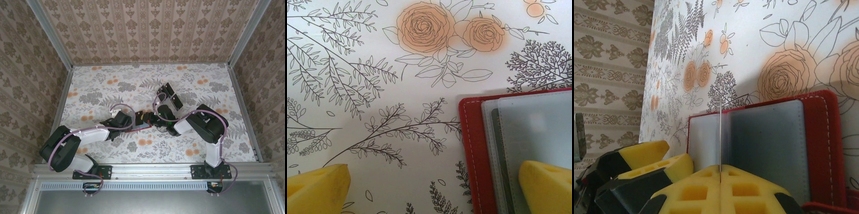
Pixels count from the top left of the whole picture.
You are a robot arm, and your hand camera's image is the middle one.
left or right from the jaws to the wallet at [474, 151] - Right.
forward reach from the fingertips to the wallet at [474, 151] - 12mm.
